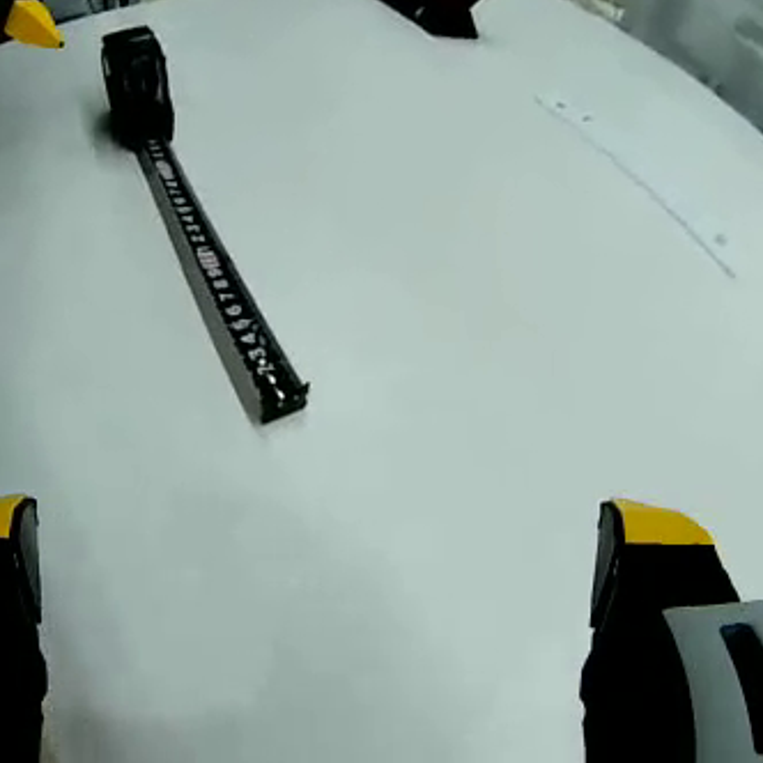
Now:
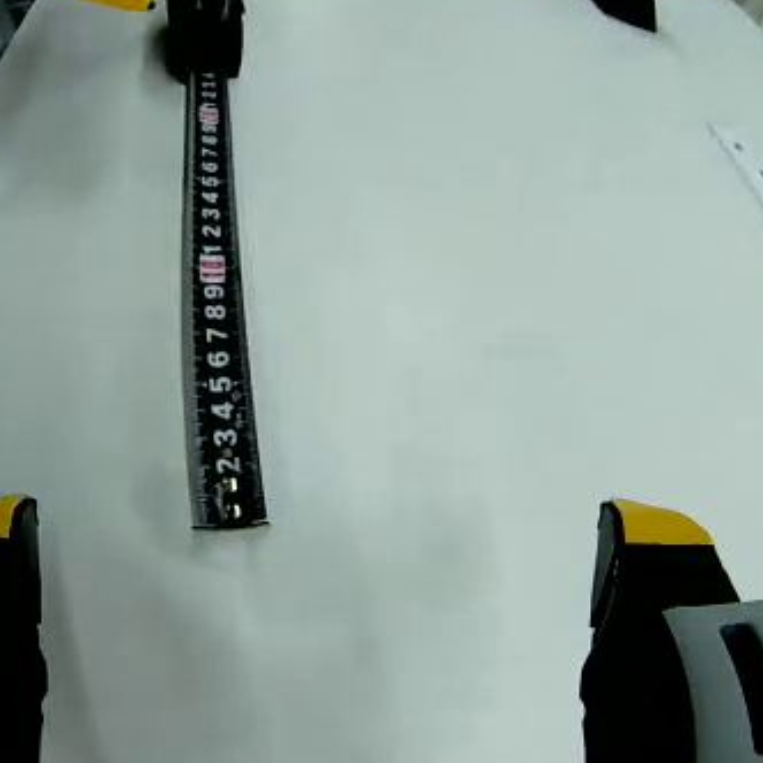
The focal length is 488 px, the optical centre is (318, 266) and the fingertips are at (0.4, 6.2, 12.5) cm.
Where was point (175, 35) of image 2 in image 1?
[118, 116]
